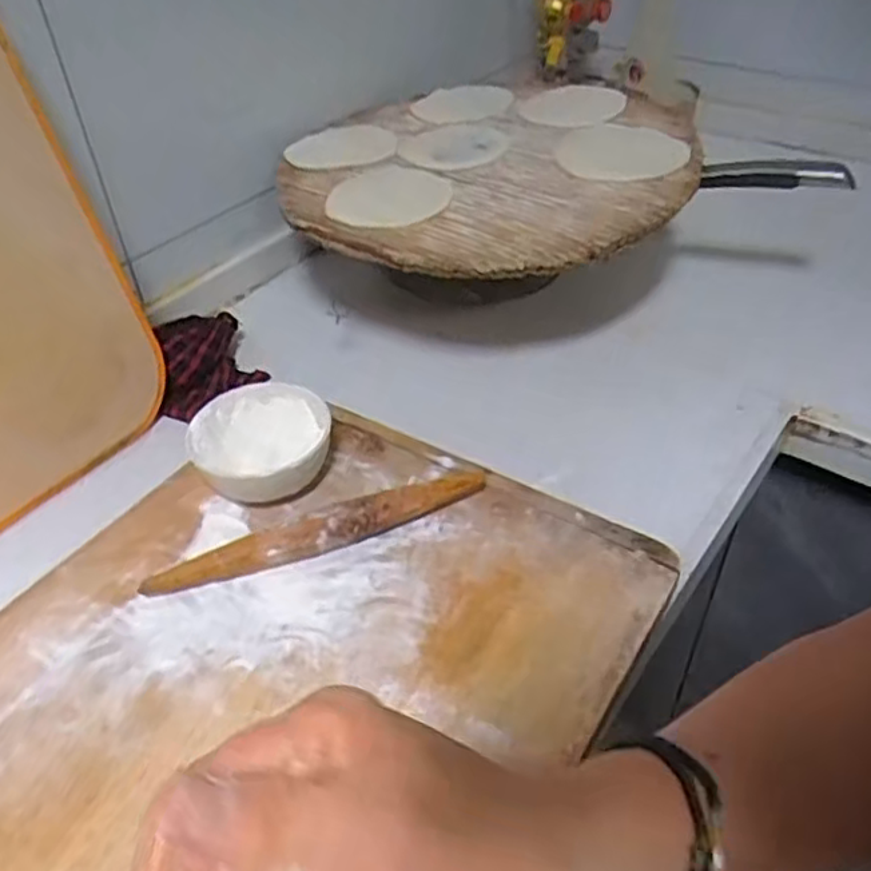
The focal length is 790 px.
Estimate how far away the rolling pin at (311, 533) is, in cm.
58.2
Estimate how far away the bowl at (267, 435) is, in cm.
63.5
